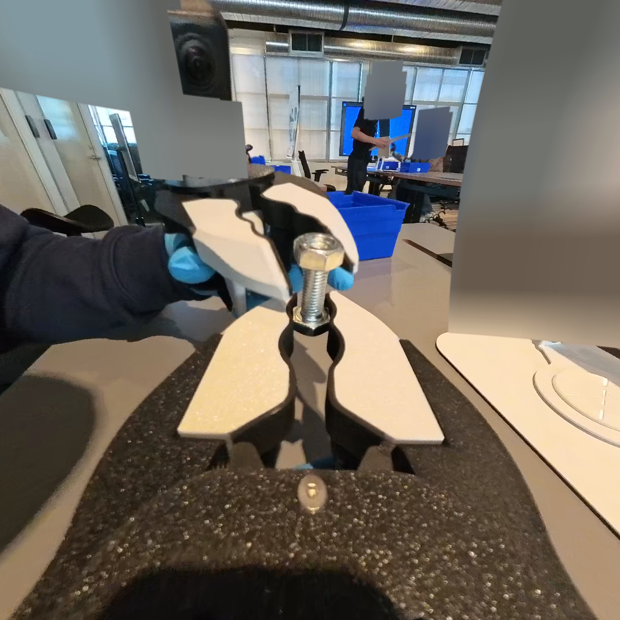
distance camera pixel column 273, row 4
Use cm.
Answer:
Estimated at 368 centimetres.
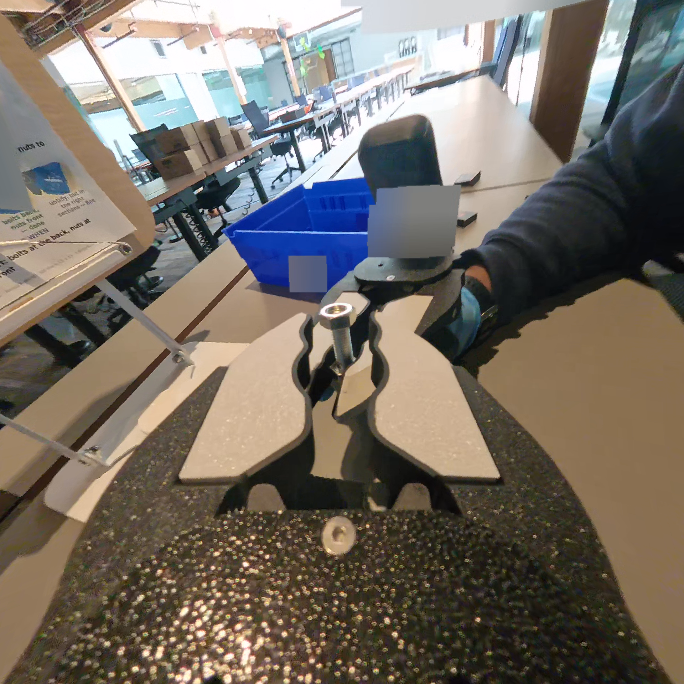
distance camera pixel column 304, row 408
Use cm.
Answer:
Estimated at 8 centimetres.
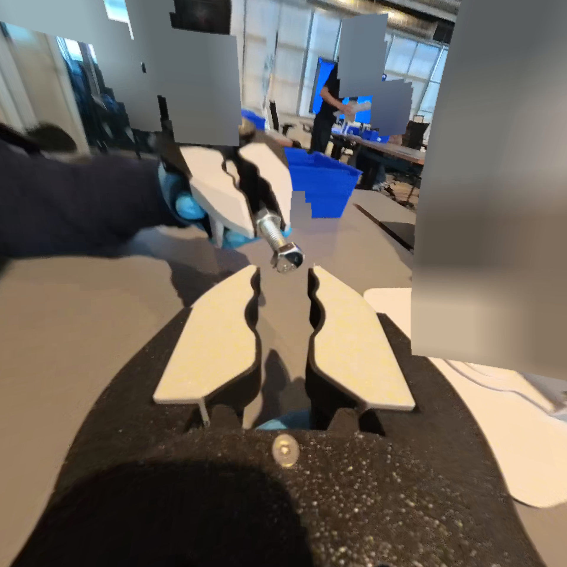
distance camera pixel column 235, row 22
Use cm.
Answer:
Estimated at 478 centimetres.
